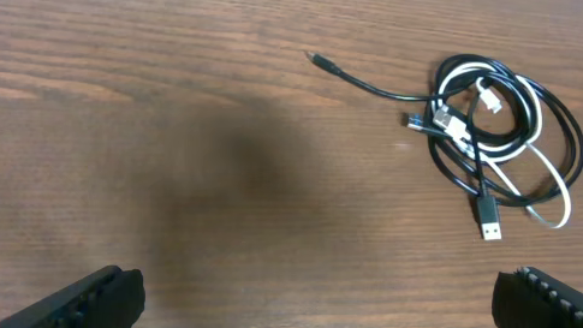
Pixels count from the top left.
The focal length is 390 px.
**Along the viewing direction, how far away is the spot at pixel (54, 17)? (Unit: centimeters) Digits only.**
30.8

**Distance of the spot at pixel (269, 276) from the lens? (Unit: centimeters) Digits only.**
25.6

**The spot at pixel (316, 91): less than 20 centimeters from camera? Write 1 for yes and 0 for no.**
0

**Depth of the spot at pixel (200, 252) from the viewer? (Unit: centimeters) Digits only.**
25.6

